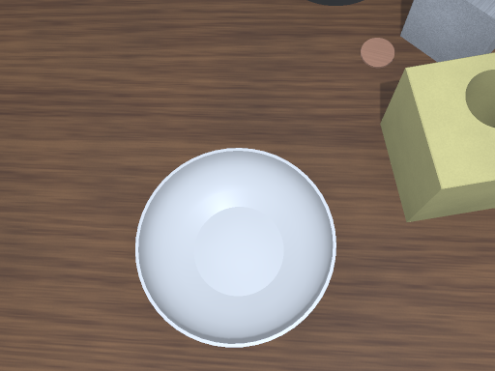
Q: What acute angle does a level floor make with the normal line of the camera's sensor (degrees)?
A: Around 72 degrees
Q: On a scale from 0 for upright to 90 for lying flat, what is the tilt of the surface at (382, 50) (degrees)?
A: Around 90 degrees
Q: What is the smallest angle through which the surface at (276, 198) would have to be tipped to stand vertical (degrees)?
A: Around 63 degrees
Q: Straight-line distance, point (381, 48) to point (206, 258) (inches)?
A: Around 6.6 inches
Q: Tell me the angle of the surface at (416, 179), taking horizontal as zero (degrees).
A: Around 90 degrees
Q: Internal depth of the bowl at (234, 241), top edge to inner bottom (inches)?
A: Around 1.0 inches
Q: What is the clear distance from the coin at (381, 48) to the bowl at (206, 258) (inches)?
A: Around 3.6 inches
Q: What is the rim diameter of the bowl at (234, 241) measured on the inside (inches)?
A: Around 3.9 inches
